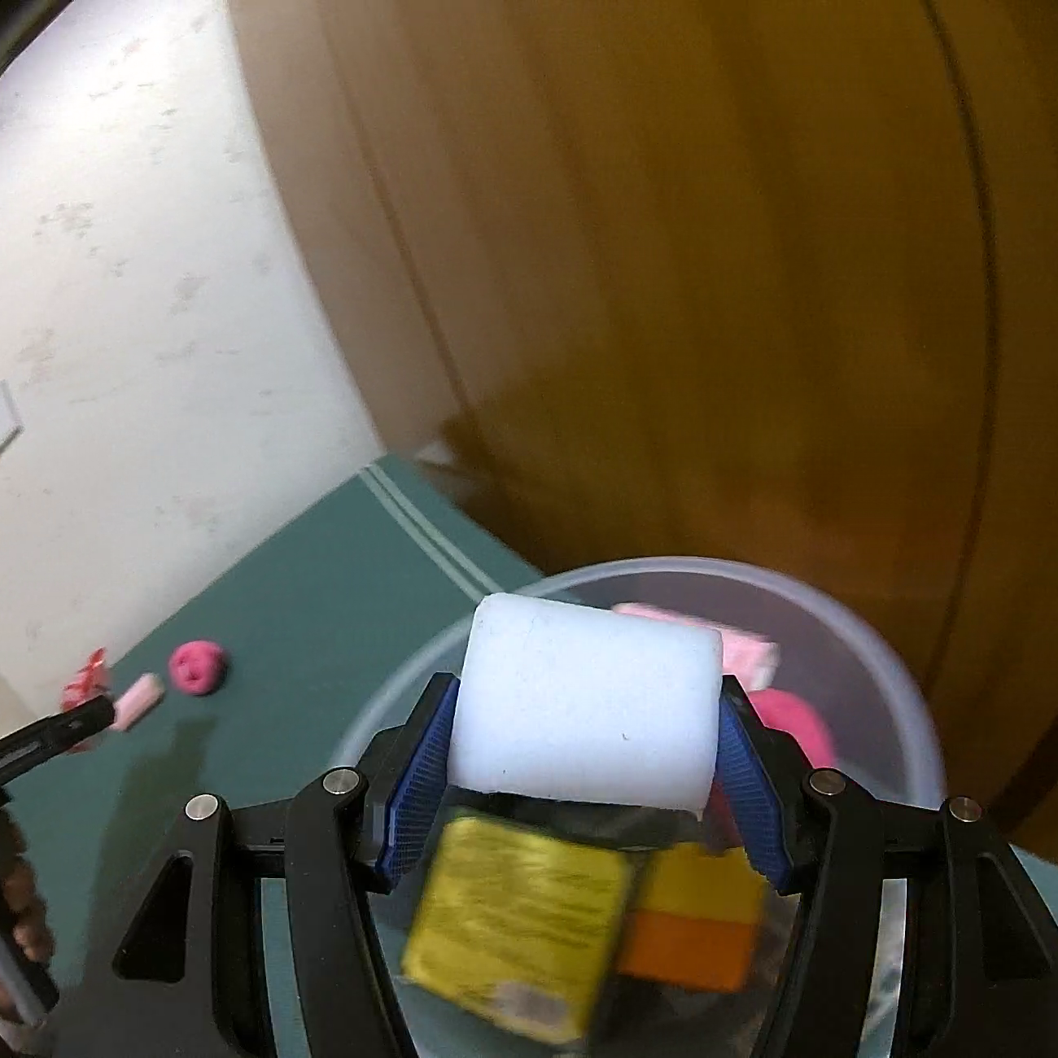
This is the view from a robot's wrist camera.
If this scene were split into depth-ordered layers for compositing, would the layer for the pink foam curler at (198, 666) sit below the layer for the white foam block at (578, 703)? yes
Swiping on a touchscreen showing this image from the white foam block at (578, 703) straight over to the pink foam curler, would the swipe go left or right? left
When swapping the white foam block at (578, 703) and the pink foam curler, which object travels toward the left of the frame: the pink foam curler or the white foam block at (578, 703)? the white foam block
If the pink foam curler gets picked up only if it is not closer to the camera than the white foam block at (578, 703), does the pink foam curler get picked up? yes
